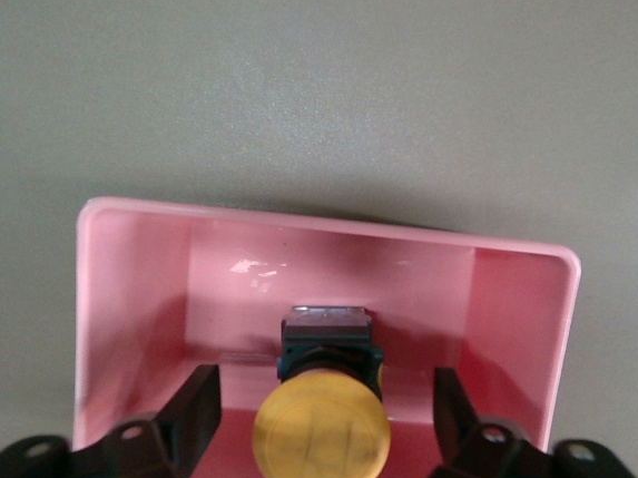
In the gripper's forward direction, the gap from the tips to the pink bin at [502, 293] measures 0.01 m.
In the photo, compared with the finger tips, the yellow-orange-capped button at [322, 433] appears lower.
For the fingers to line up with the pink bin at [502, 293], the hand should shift 0.07 m to the right.
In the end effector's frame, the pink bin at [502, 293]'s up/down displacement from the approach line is 0.03 m up.
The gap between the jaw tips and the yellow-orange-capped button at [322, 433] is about 0.04 m.
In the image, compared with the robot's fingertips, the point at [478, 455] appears lower.
